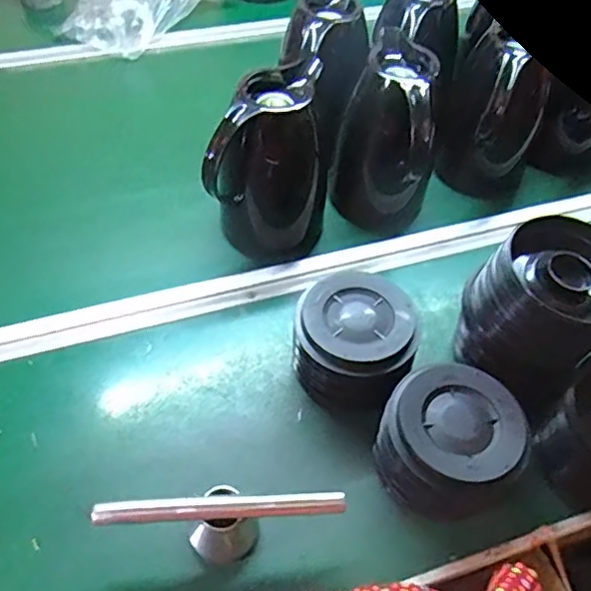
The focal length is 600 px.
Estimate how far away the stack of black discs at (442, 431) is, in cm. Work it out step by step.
Endpoints: (375, 441), (530, 441)
Real size ~ 14.3 cm
Size in pixels = 530 - 375 = 155 px
Distance = focal length * real size / size in pixels = 600 * 14.3 / 155 = 55.4 cm
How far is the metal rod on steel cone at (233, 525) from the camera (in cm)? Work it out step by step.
Endpoints: (91, 511), (345, 511)
Real size ~ 21.5 cm
Size in pixels = 345 - 91 = 254 px
Distance = focal length * real size / size in pixels = 600 * 21.5 / 254 = 50.8 cm
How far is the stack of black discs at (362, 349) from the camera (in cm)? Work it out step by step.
Endpoints: (354, 271), (354, 409)
Real size ~ 14.0 cm
Size in pixels = 409 - 271 = 138 px
Distance = focal length * real size / size in pixels = 600 * 14.0 / 138 = 60.9 cm
